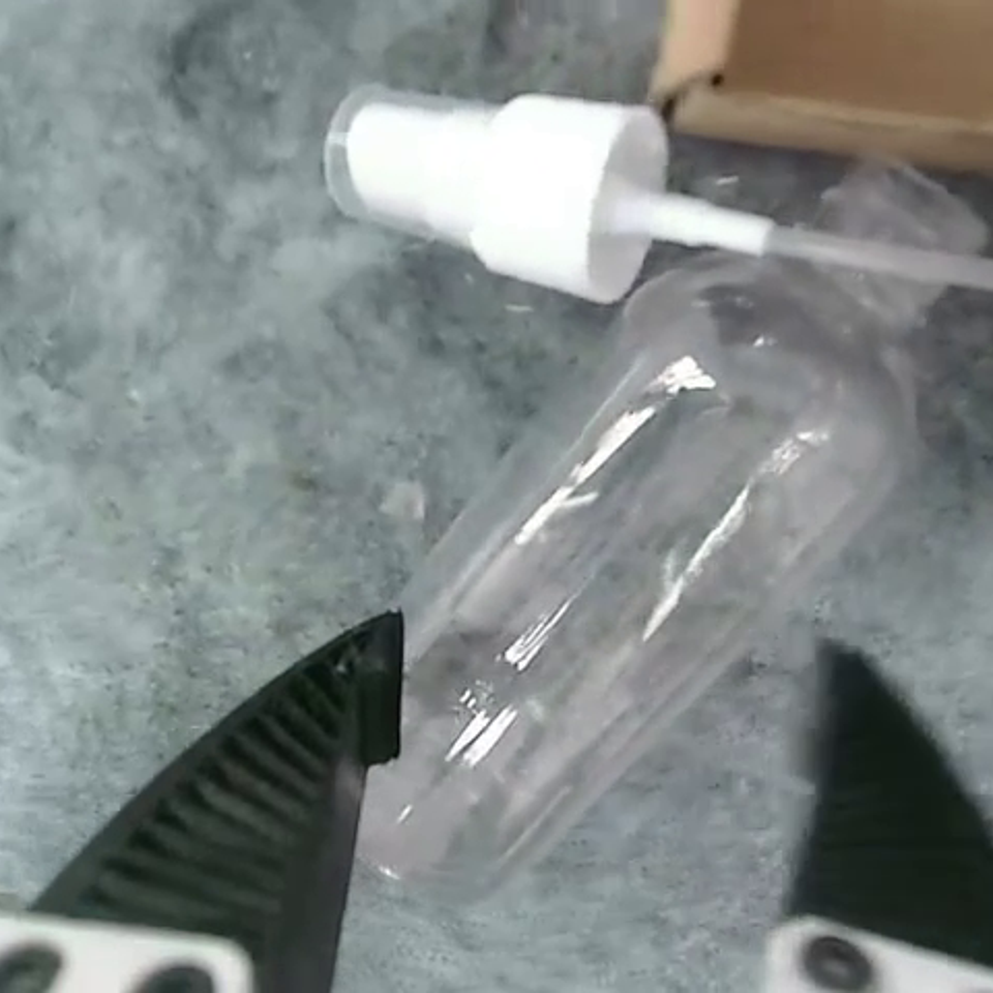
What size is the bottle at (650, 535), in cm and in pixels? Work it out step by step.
Real size ≈ 13.7 cm
Endpoints: (384, 872), (856, 275)
Apparent size = √((856 − 384)² + (872 − 275)²) = 761 px
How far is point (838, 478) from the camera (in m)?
0.146
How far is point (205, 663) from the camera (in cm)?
17.6
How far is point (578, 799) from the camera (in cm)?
17.1
